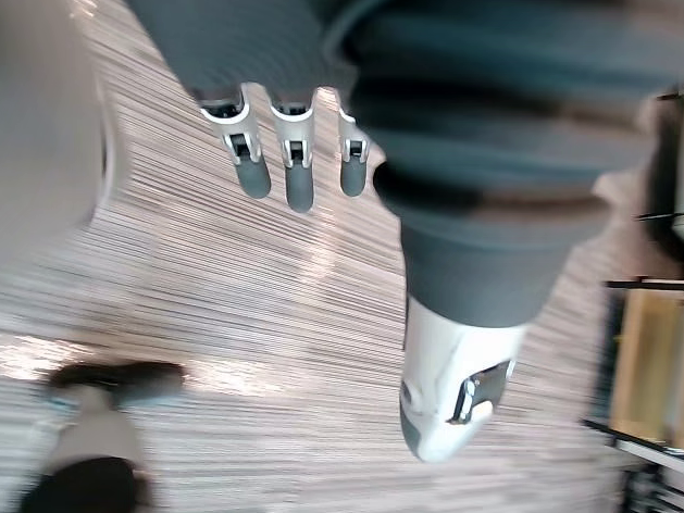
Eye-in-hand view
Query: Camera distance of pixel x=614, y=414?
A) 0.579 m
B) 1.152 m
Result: B
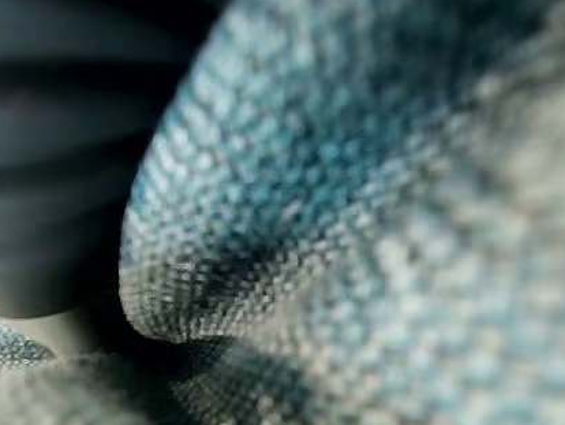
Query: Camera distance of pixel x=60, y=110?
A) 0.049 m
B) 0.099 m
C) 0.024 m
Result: A
